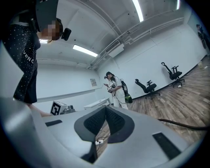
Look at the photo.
Question: the depth at point column 85, row 42 (feet)?
Answer: 6.6

Question: Which is more close to camera, point column 84, row 66 or point column 102, row 92?
Answer: point column 84, row 66

Question: Now determine: point column 136, row 76 or point column 69, row 42, which is farther from the camera?
Answer: point column 136, row 76

Question: Guess how far point column 60, row 82 is from the lens. In feet, please.
Answer: 6.6

Question: Is point column 65, row 62 nearer than 20 ft to the camera or not? (Y/N)
Answer: Y

